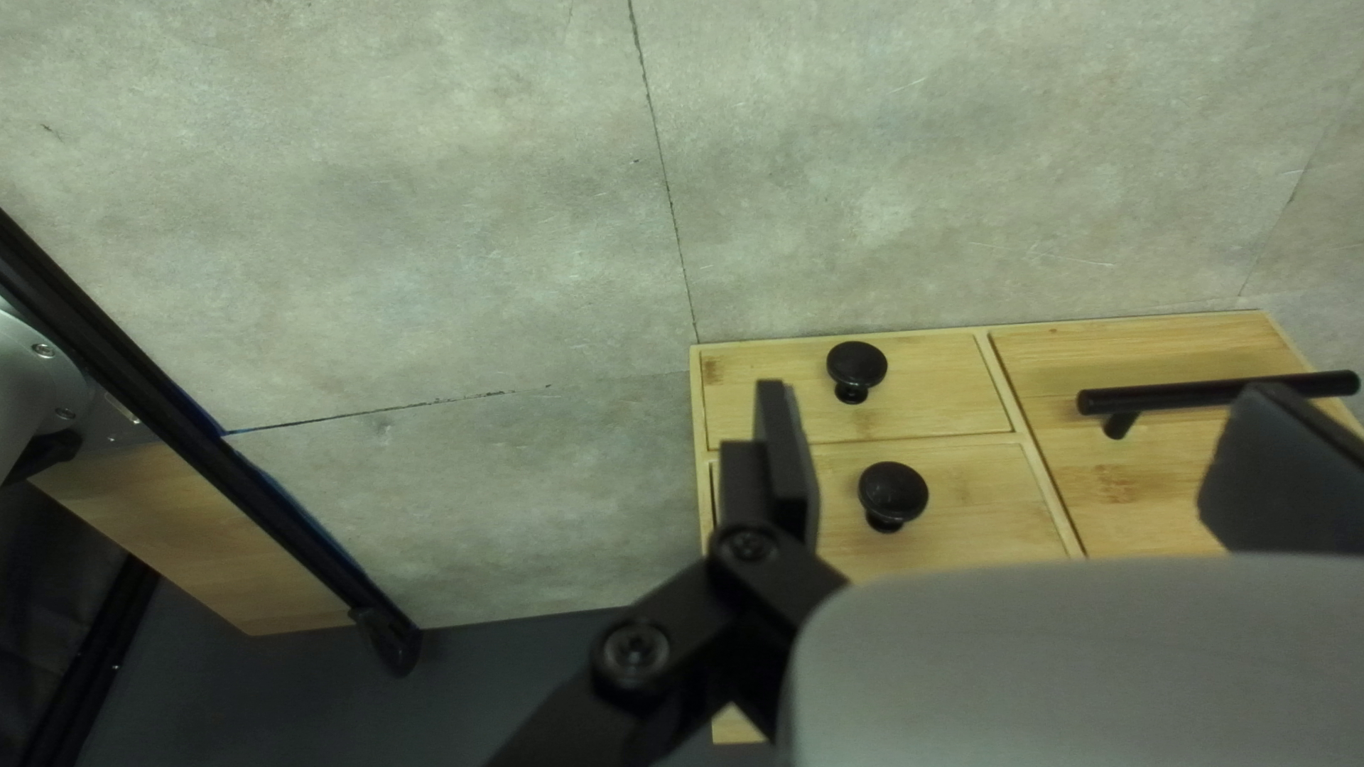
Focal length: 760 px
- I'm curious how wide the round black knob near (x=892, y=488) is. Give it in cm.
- Approximately 3.1 cm.
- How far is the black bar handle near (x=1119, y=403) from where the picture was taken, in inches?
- Approximately 13.9 in.
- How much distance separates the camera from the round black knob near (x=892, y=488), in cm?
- Approximately 33.9 cm.
